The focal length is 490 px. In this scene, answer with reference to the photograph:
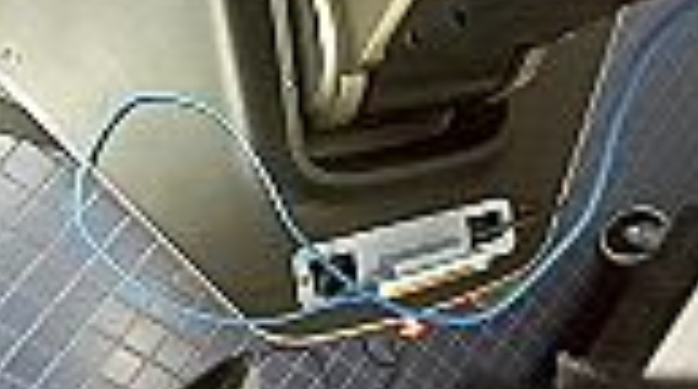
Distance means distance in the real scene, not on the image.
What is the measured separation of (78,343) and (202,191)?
43.8 centimetres

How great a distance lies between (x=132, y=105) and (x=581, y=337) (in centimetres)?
105.9

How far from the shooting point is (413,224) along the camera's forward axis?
43.0cm

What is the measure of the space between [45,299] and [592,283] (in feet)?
3.32

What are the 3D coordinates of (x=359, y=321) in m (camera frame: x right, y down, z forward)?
(0.009, 0.108, 0.414)

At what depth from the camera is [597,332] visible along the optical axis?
109.9 centimetres

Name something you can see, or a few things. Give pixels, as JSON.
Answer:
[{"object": "looped blue cable", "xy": [121, 148]}]

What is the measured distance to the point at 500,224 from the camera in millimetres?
470

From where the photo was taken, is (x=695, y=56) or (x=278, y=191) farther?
(x=695, y=56)

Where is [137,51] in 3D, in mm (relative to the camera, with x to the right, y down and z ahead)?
(-149, -101, 330)

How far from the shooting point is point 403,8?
0.27 meters

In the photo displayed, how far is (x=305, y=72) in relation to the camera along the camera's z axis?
1.101 ft

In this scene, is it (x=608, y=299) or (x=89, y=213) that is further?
(x=608, y=299)

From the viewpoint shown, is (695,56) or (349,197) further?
(695,56)

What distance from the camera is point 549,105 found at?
19.18 inches

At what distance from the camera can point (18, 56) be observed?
0.30m

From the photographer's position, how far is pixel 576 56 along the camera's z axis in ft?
1.63

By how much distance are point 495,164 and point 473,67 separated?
0.447 feet
